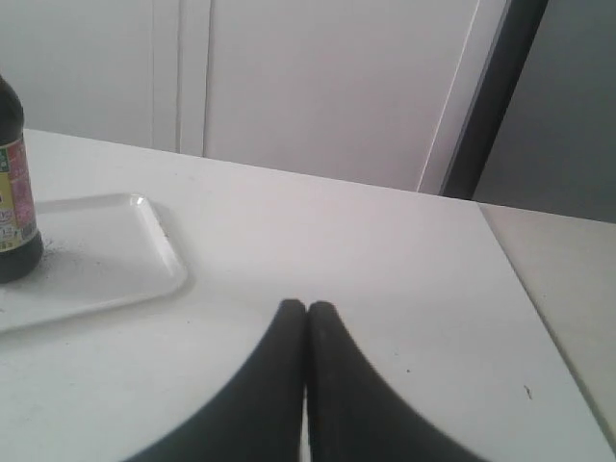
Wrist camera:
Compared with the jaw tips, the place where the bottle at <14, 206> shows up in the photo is higher.
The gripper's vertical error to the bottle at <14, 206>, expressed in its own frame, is 6.6cm down.
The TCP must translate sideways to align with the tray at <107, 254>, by 20.0cm left.
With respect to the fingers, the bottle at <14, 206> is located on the left.
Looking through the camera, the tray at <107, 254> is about 48.9cm away.
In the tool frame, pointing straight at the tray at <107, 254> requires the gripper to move down.
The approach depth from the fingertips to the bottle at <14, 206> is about 28.2cm.
